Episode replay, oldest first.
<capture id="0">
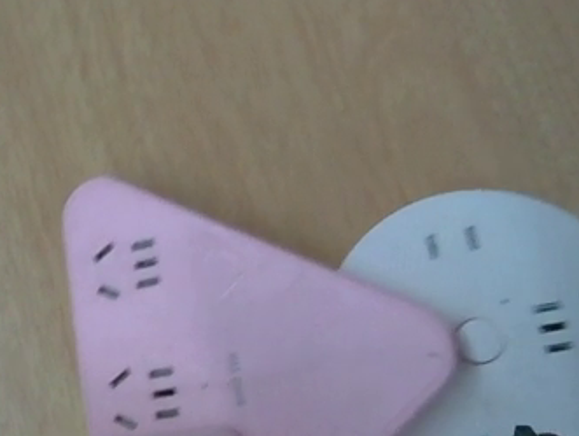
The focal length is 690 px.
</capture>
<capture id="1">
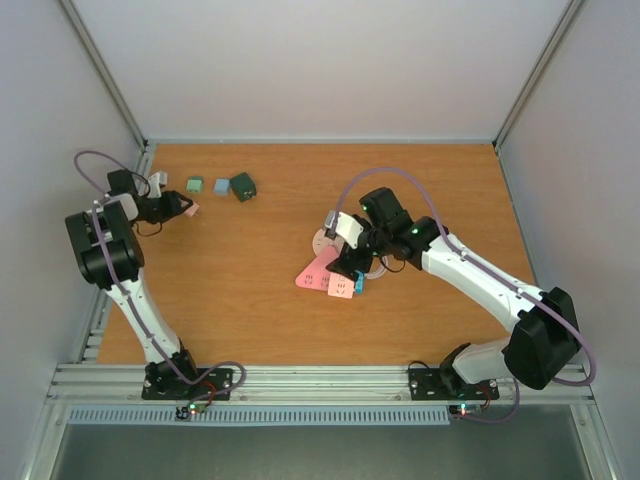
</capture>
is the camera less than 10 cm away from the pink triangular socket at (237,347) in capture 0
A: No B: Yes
A: No
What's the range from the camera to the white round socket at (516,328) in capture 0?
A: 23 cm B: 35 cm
A: 23 cm
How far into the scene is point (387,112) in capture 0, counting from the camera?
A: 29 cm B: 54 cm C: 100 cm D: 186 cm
A: 29 cm
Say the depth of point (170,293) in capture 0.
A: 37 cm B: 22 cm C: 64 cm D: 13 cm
B: 22 cm
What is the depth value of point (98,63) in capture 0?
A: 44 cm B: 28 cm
B: 28 cm
